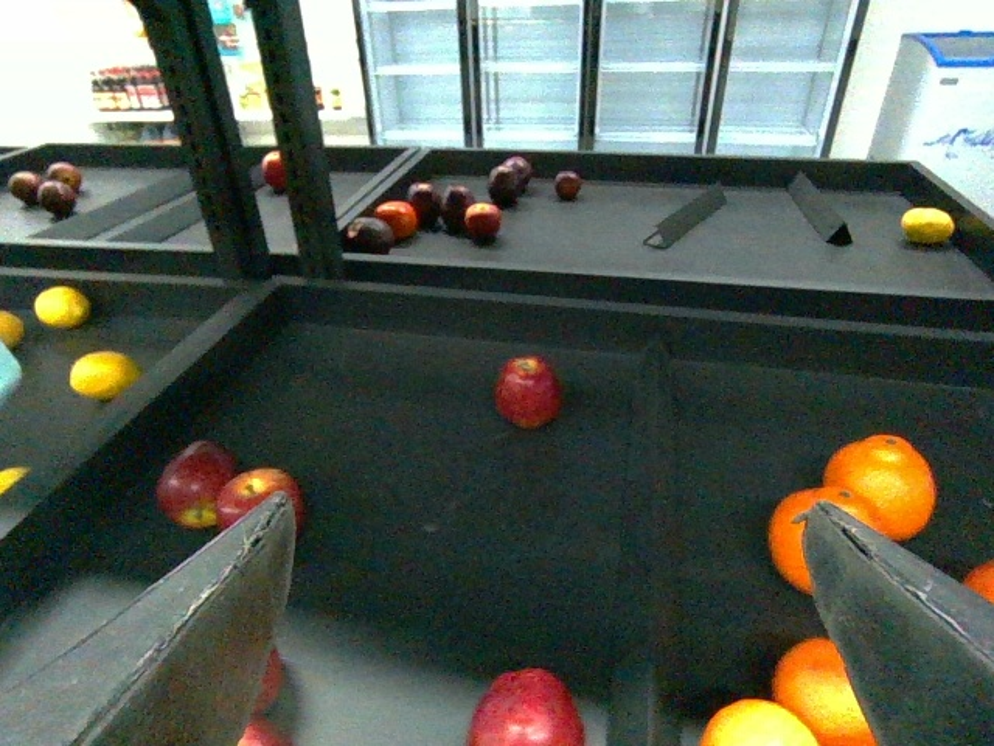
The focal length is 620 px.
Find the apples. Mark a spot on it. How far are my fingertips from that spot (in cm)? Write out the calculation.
Where the fingertips would meet: at (546, 519), depth ≈ 10.0 cm
Apples: at (528, 390), depth ≈ 73.1 cm
Forward = object depth - fingertip depth = 73.1 - 10.0 = 63.1 cm
Right of the fingertips ≈ 2.9 cm
Down from the fingertips ≈ -1.0 cm
Total distance = √(forward² + right² + down²) = √(63.1² + 2.9² + (-1.0)²) = 63.2 cm
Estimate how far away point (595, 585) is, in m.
0.563
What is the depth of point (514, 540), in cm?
61.8
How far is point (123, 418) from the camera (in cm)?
69.4
